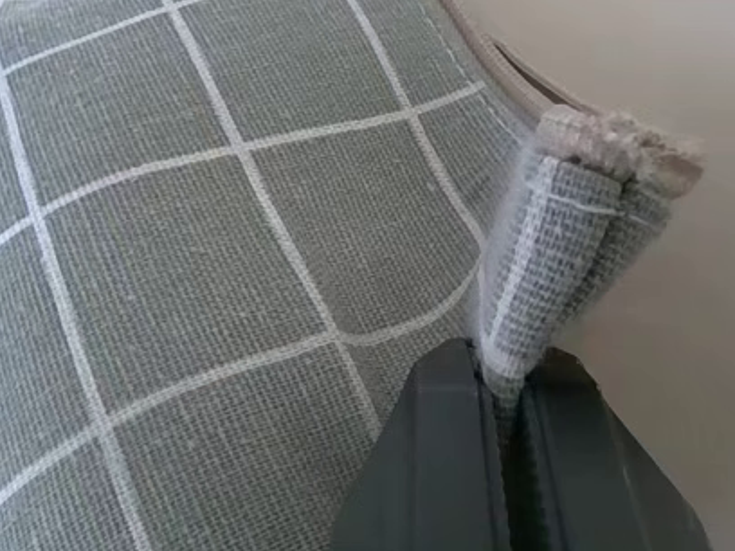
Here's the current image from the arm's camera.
Which sits further from the lens, the spot at pixel 534,234 or the spot at pixel 299,267? Answer: spot at pixel 299,267
What's the z-distance of the spot at pixel 215,234 from the camera, in cm? Roughly is fine. Digits only. Answer: 12
Need to know if the spot at pixel 81,51 is further from the camera than the spot at pixel 370,222. (yes/no) Answer: yes
From the camera's point of view, is the spot at pixel 17,9 or the spot at pixel 29,389 farther away? Answer: spot at pixel 17,9
